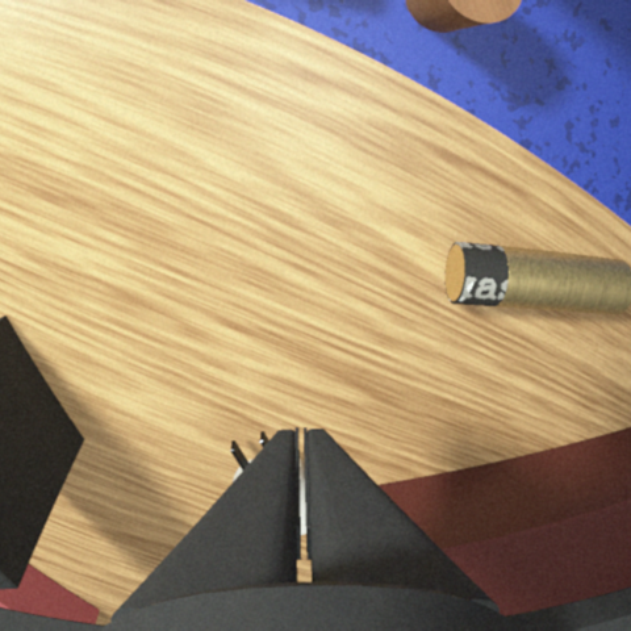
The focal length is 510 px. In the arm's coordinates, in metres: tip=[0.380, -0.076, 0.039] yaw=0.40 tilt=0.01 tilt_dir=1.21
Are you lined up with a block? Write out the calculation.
Block: at (37, 598)
Going straight down, the gripper lands at: (296, 303)
Error right in the image ≈ -0.158 m
Error up in the image ≈ -0.178 m
Image right, in the arm's axes = (cos(yaw), sin(yaw)) = (cos(0.40), sin(0.40)) = (0.921, 0.389)
Image up, in the arm's axes = (-sin(yaw), cos(yaw)) = (-0.389, 0.921)
Move = error right · image right + error up · image up = -0.158 · (0.921, 0.389) + (-0.178) · (-0.389, 0.921) = (-0.076, -0.225) m
Goal = tip + move = (0.380, -0.076) + (-0.076, -0.225) = (0.304, -0.301) m
Length of the move = √((-0.076)² + (-0.225)²) = 0.237 m
Lined up (within 0.02 m)? 0.237 ≥ 0.02, so no
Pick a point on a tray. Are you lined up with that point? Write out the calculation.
Tray: at (600, 481)
Going straight down, the gripper lands at: (296, 303)
Error right in the image ≈ 0.132 m
Error up in the image ≈ -0.076 m
Image right, in the arm's axes = (cos(yaw), sin(yaw)) = (cos(0.40), sin(0.40)) = (0.921, 0.389)
Image up, in the arm's axes = (-sin(yaw), cos(yaw)) = (-0.389, 0.921)
Move = error right · image right + error up · image up = 0.132 · (0.921, 0.389) + (-0.076) · (-0.389, 0.921) = (0.151, -0.019) m
Goal = tip + move = (0.380, -0.076) + (0.151, -0.019) = (0.531, -0.095) m
Length of the move = √(0.151² + (-0.019)²) = 0.152 m
Lined up (within 0.02 m)? 0.152 ≥ 0.02, so no
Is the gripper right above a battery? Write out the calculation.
Battery: at (537, 279)
Going straight down, the gripper lands at: (296, 303)
Error right in the image ≈ 0.080 m
Error up in the image ≈ 0.016 m
Image right, in the arm's axes = (cos(yaw), sin(yaw)) = (cos(0.40), sin(0.40)) = (0.921, 0.389)
Image up, in the arm's axes = (-sin(yaw), cos(yaw)) = (-0.389, 0.921)
Move = error right · image right + error up · image up = 0.080 · (0.921, 0.389) + 0.016 · (-0.389, 0.921) = (0.067, 0.046) m
Goal = tip + move = (0.380, -0.076) + (0.067, 0.046) = (0.447, -0.030) m
Length of the move = √(0.067² + 0.046²) = 0.081 m
Lined up (within 0.02 m)? 0.081 ≥ 0.02, so no
